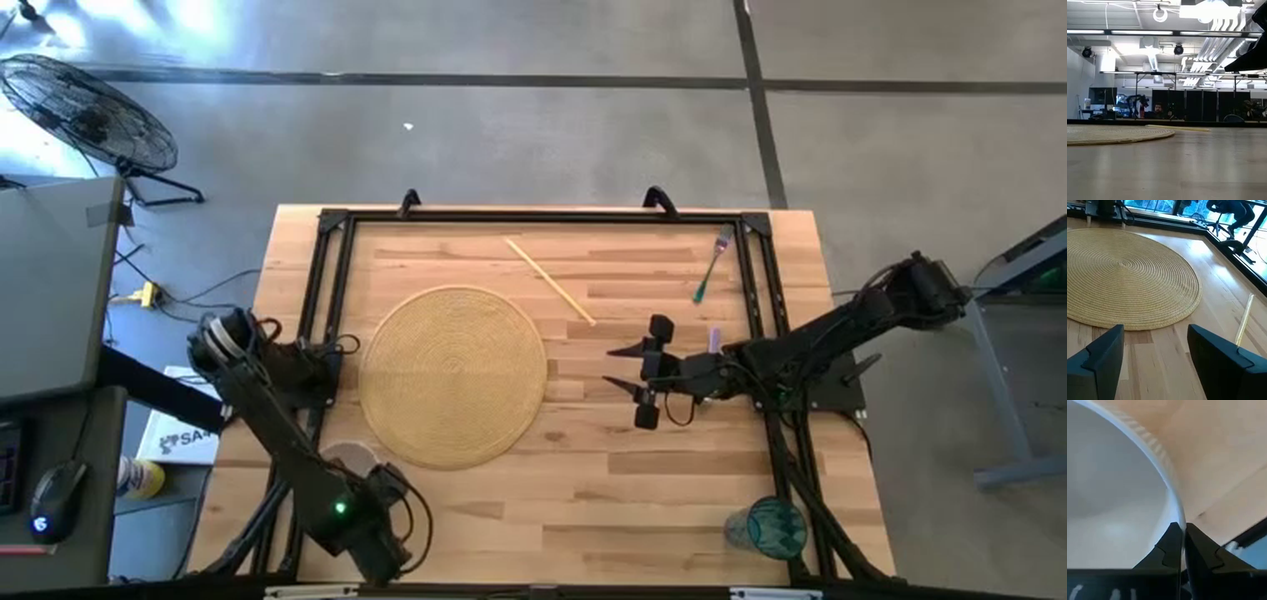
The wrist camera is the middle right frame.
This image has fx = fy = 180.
> To grab the placemat at (1112, 276), do I steer left or right?
left
> does the gripper need to shift left to line up with the chopstick at (1244, 323)
No
> From the tips of the fingers, how far forward along the approach axis is the chopstick at (1244, 323), in millimeters? Leave out the unit.
201
